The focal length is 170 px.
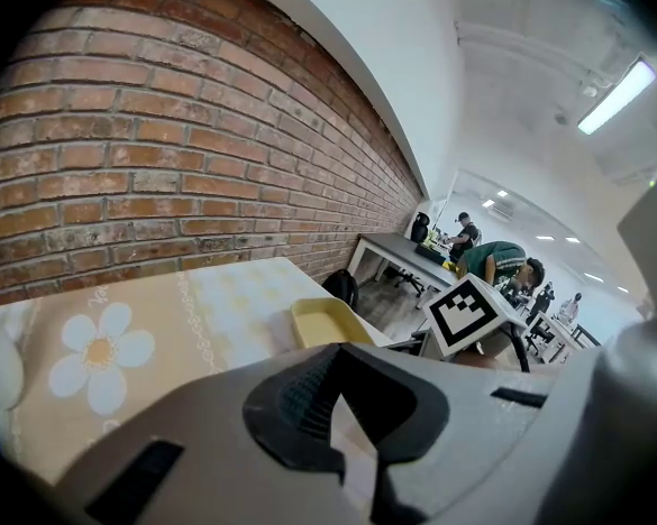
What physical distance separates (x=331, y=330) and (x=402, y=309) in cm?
195.9

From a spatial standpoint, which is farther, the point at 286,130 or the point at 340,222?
the point at 340,222

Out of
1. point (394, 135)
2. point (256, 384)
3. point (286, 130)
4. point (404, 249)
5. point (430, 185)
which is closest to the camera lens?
point (256, 384)

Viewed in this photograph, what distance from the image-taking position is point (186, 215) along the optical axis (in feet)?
1.25

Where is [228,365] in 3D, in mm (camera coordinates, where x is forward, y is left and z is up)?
(196, 138, -141)

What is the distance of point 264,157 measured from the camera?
1.530ft

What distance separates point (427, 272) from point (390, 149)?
2.857 ft

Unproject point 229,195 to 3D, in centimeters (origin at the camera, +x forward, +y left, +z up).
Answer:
(45.1, 29.6, 19.8)

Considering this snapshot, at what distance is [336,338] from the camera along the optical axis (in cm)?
30.9

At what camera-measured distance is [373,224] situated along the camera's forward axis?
1411mm

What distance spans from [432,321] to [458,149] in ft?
10.56

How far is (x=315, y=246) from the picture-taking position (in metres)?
0.92

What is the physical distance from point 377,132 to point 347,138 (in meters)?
0.28

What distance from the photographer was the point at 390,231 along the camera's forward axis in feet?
6.27

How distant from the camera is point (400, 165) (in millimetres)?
1228

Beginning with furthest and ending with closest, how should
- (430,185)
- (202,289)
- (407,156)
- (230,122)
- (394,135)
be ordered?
(430,185), (407,156), (394,135), (230,122), (202,289)

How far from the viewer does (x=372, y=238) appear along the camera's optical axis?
1278 millimetres

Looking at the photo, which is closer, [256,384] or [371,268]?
[256,384]

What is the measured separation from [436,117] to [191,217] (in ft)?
5.56

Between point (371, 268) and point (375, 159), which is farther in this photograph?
point (371, 268)

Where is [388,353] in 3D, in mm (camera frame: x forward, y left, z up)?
(90, -35, -55)

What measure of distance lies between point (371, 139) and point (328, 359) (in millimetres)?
1039

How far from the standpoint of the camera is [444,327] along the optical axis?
5.42 inches
